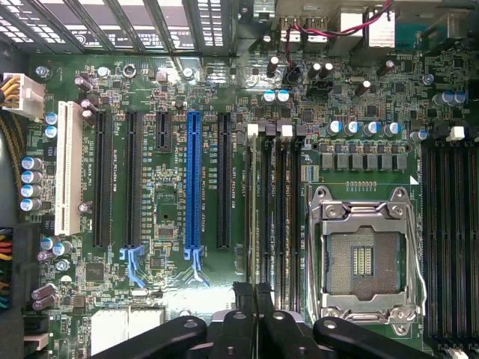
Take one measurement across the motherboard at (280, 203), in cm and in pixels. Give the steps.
True size ≈ 26.7 cm
Opposite edges: (40, 207), (422, 201)
Size in pixels = √((422 - 40)² + (207 - 201)²) = 382 px
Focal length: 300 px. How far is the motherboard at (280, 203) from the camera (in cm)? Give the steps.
Depth = focal length · true size / size in pixels = 300 · 26.7 / 382 = 21.0 cm
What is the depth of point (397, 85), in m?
0.211
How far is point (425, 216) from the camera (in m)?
0.207
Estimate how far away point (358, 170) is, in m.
0.208
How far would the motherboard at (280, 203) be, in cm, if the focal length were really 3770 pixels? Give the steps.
Depth = focal length · true size / size in pixels = 3770 · 26.7 / 382 = 263.5 cm
